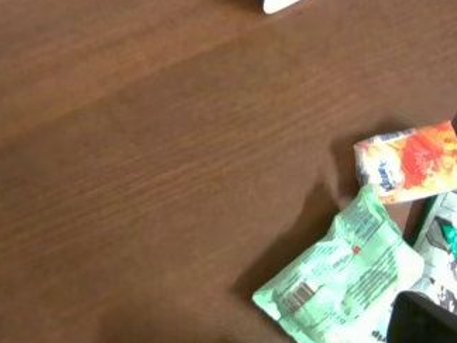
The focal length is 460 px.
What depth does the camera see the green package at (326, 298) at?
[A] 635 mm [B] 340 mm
B
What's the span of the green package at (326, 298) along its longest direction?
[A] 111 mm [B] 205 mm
A
